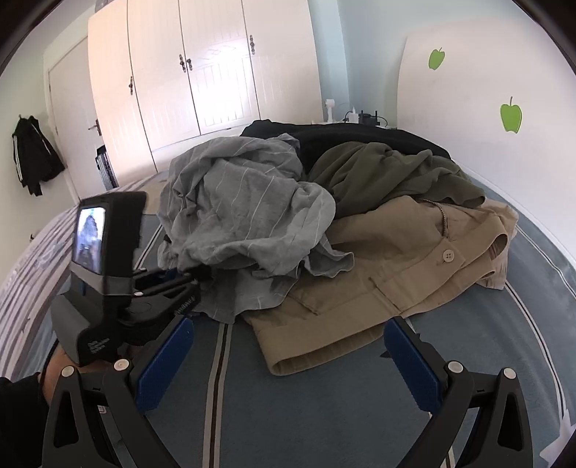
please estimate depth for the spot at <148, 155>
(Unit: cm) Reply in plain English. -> The spot at <148, 155> appears at a camera distance of 130.7 cm.
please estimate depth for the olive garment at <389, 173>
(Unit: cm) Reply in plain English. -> The olive garment at <389, 173> appears at a camera distance of 24.9 cm.
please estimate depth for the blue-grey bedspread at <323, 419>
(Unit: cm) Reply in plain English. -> The blue-grey bedspread at <323, 419> appears at a camera distance of 12.7 cm.
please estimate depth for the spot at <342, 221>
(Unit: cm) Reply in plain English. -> The spot at <342, 221> appears at a camera distance of 26.4 cm.
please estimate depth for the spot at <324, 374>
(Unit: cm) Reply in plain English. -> The spot at <324, 374> appears at a camera distance of 16.0 cm.
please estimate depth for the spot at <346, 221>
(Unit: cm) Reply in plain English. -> The spot at <346, 221> appears at a camera distance of 26.1 cm.
